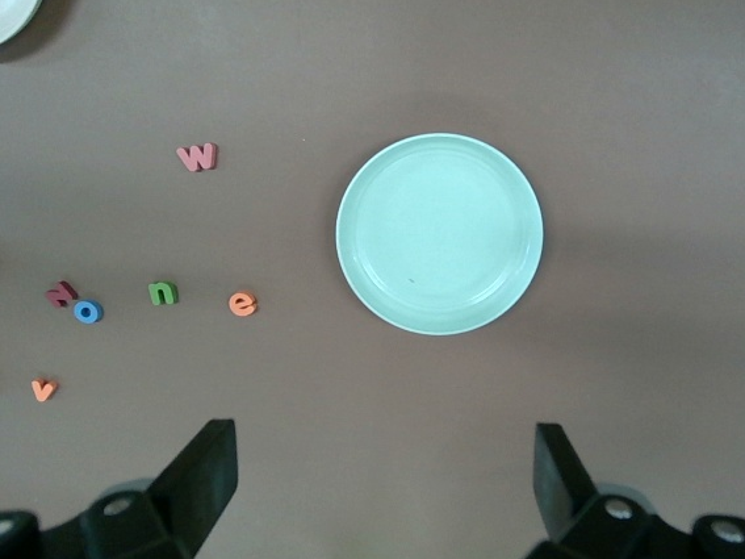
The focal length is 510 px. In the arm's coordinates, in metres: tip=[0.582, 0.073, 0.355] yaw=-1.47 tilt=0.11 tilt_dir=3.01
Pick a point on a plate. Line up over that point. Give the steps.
Plate: pixel (439, 224)
Spot straight below the gripper: (417, 231)
Error right in the image ~ 0.022 m
Error up in the image ~ 0.006 m
Image right, in the arm's axes = (cos(yaw), sin(yaw)) = (cos(-1.47), sin(-1.47)) = (0.101, -0.995)
Image up, in the arm's axes = (-sin(yaw), cos(yaw)) = (0.995, 0.101)
Move = error right * image right + error up * image up = 0.022 * (0.101, -0.995) + 0.006 * (0.995, 0.101) = (0.008, -0.021) m
New position = tip + move = (0.582, 0.073) + (0.008, -0.021) = (0.590, 0.052) m
Length of the move = sqrt(0.008**2 + (-0.021)**2) = 0.022 m
Lined up to begin with (within 0.02 m)? 0.022 >= 0.02, so no
